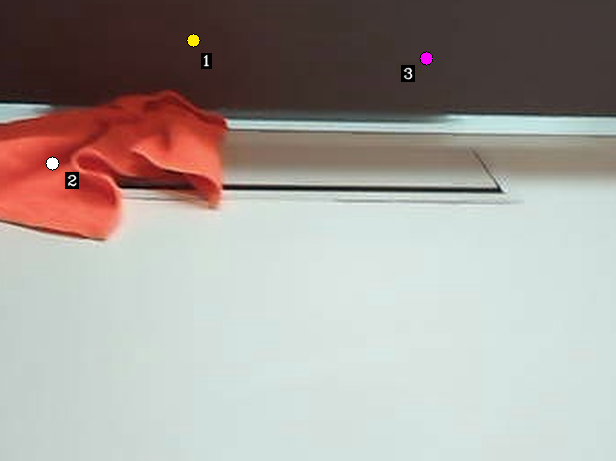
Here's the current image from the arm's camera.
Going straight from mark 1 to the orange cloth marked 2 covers 0.160 meters.
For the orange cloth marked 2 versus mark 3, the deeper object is mark 3.
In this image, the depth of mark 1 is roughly 0.672 meters.
